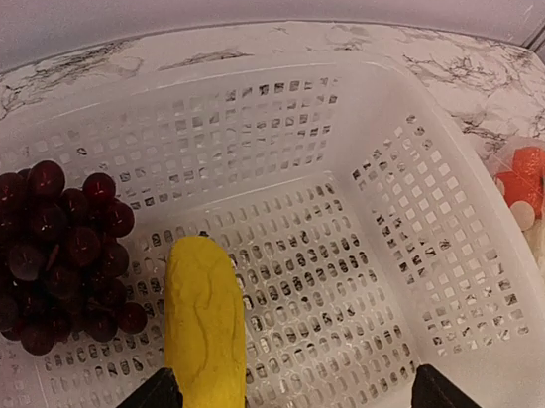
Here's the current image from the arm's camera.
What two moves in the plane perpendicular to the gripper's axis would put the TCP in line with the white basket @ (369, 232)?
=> 0.060m right, 0.038m down.
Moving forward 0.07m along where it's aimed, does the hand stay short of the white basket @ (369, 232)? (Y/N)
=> Y.
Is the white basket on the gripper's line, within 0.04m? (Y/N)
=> N.
